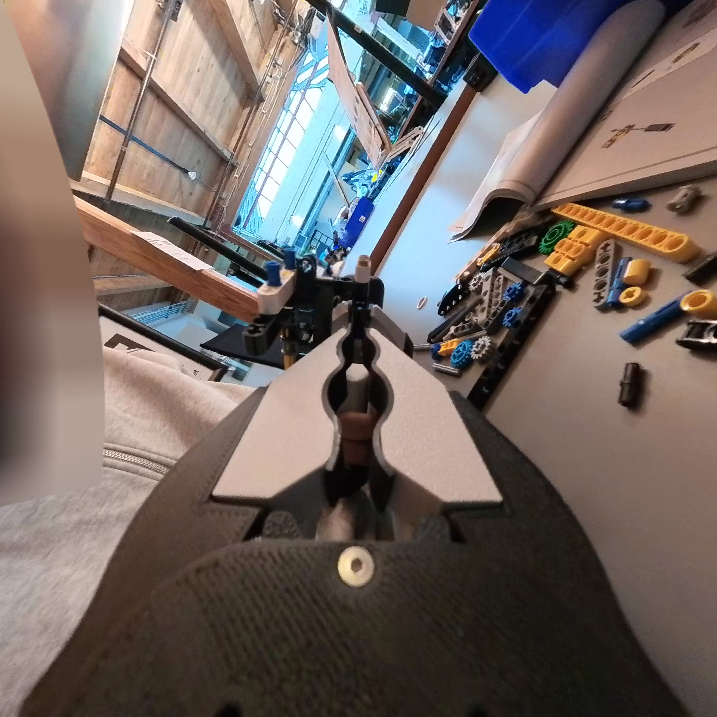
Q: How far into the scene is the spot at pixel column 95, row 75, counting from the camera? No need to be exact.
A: I'd estimate 72 inches.
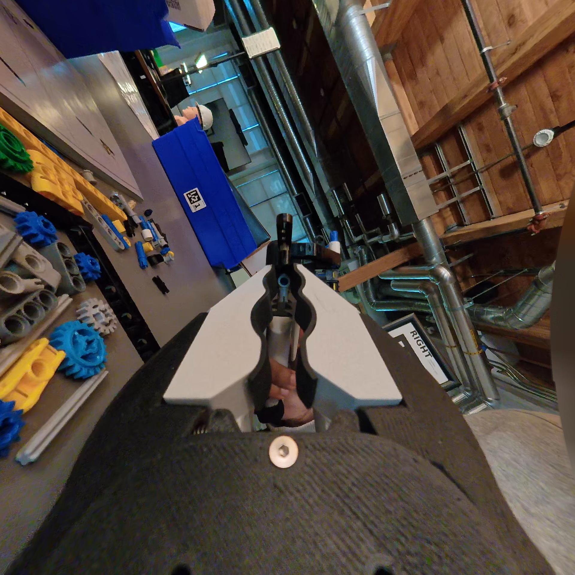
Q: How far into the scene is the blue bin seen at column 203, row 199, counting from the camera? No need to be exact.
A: I'd estimate 19 inches.
